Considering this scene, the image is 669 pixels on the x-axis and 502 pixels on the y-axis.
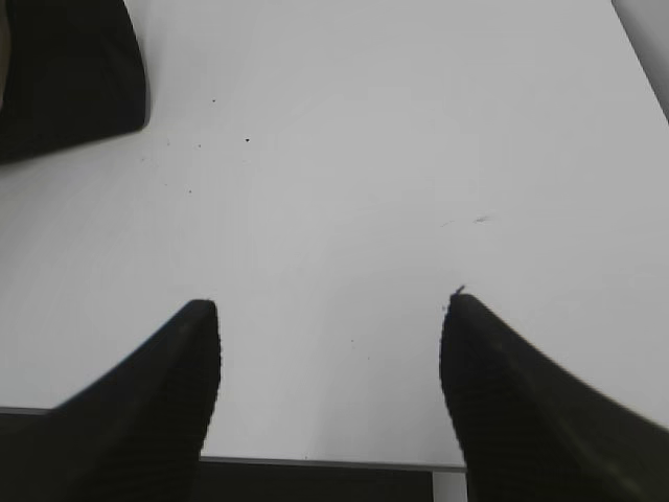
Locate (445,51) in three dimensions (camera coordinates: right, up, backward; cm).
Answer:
(11.0, 18.2, -52.0)

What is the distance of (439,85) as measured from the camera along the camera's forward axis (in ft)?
1.618

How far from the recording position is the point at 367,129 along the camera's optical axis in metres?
0.467

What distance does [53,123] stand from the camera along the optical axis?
1.555 feet

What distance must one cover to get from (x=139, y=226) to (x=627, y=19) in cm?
52.8

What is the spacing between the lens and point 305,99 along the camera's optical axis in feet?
1.615

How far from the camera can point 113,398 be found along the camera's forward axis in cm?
7.8

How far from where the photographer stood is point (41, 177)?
46.3 cm

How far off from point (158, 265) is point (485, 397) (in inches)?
13.78

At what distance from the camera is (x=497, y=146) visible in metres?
0.447

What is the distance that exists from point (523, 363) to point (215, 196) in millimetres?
376

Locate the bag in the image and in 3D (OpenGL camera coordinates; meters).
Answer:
[68, 73], at (-0.235, 0.138, -0.452)

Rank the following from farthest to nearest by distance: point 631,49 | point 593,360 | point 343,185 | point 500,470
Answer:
1. point 631,49
2. point 343,185
3. point 593,360
4. point 500,470

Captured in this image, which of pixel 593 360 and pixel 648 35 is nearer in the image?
pixel 593 360

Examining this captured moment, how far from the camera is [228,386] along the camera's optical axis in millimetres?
345

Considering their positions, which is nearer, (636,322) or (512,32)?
(636,322)

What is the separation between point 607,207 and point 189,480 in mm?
395

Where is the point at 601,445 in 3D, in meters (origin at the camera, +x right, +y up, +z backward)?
(0.033, -0.027, -0.065)
